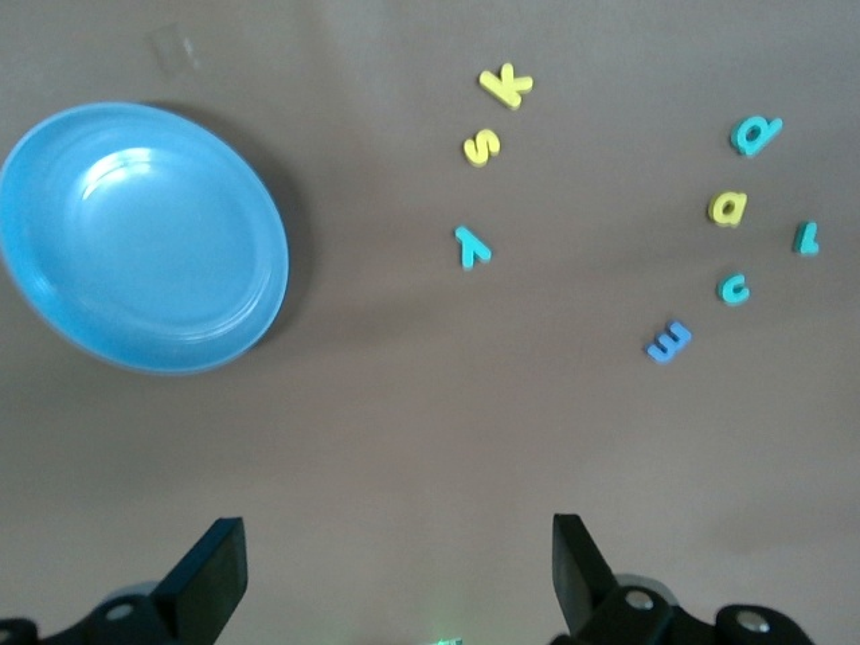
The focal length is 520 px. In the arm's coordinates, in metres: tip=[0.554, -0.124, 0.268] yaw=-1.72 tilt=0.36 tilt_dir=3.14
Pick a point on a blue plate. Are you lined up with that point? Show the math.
Blue plate: at (141, 235)
Going straight down, the gripper lands at: (400, 257)
Error right in the image: about -0.191 m
Error up in the image: about 0.027 m
Image right, in the arm's axes = (cos(yaw), sin(yaw)) = (cos(-1.72), sin(-1.72)) = (-0.149, -0.989)
Image up, in the arm's axes = (-sin(yaw), cos(yaw)) = (0.989, -0.149)
Move = error right * image right + error up * image up = -0.191 * (-0.149, -0.989) + 0.027 * (0.989, -0.149) = (0.055, 0.185) m
New position = tip + move = (0.554, -0.124) + (0.055, 0.185) = (0.609, 0.061) m
Distance to move = sqrt(0.055^2 + 0.185^2) = 0.193 m
Lined up (within 0.02 m)? 0.193 >= 0.02, so no
